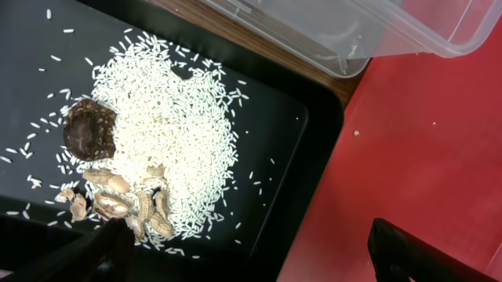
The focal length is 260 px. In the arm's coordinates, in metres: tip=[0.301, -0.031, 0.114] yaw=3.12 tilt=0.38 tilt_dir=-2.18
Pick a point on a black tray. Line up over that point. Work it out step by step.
Black tray: pixel (290, 116)
Going straight down, the gripper lands at: (218, 162)
Gap right in the picture ≈ 0.062 m
Gap up in the picture ≈ 0.038 m
Picture right, in the arm's axes = (cos(yaw), sin(yaw)) = (cos(3.12), sin(3.12)) = (-1.000, 0.022)
Picture up, in the arm's axes = (-sin(yaw), cos(yaw)) = (-0.022, -1.000)
Move = gap right × picture right + gap up × picture up = 0.062 × (-1.000, 0.022) + 0.038 × (-0.022, -1.000) = (-0.063, -0.037) m
Goal = tip + move = (0.301, -0.031) + (-0.063, -0.037) = (0.238, -0.068) m
Distance to move = √((-0.063)² + (-0.037)²) = 0.073 m
Lined up before moving (within 0.02 m)? 0.073 ≥ 0.02, so no
